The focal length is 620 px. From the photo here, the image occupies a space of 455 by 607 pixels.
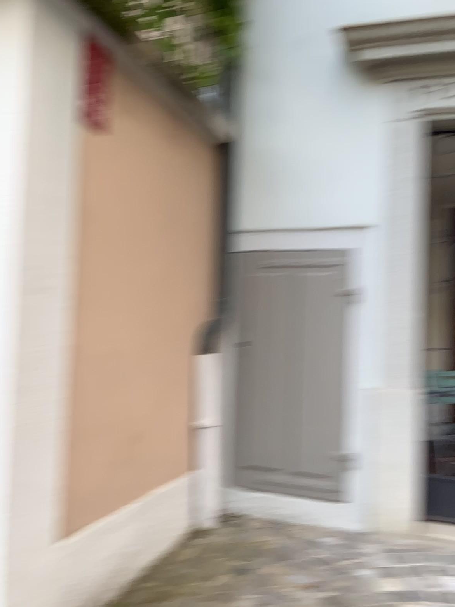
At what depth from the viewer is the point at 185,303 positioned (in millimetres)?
2732

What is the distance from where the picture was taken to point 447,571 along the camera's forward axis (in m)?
2.55

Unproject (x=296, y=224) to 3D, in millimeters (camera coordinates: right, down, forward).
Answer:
(364, -416, 3289)

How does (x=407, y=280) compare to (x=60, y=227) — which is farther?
(x=407, y=280)

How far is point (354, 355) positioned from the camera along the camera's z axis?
3129mm

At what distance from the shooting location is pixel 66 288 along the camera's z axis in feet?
6.11

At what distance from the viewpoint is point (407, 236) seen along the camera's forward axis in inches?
119

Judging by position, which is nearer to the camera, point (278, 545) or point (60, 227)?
point (60, 227)

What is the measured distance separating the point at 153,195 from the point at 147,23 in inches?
24.2

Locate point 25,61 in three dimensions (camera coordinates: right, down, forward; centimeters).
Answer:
(-59, -71, 182)

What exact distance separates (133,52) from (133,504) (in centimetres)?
165

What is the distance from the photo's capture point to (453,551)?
274 cm

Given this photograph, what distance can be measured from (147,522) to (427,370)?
147 centimetres

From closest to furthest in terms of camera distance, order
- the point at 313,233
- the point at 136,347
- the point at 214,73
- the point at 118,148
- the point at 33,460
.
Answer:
the point at 33,460 < the point at 118,148 < the point at 136,347 < the point at 214,73 < the point at 313,233

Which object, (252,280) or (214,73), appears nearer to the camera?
(214,73)

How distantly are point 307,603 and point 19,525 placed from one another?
3.76 ft

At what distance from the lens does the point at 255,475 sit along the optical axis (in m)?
3.32

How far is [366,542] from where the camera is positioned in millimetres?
2831

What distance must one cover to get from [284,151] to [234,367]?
119 cm

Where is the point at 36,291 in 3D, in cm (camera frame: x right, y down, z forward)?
(-55, -3, 179)

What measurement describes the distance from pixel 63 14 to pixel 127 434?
1.41 meters

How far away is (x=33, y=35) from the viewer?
181cm

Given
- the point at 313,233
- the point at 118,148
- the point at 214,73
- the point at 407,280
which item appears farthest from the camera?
the point at 313,233
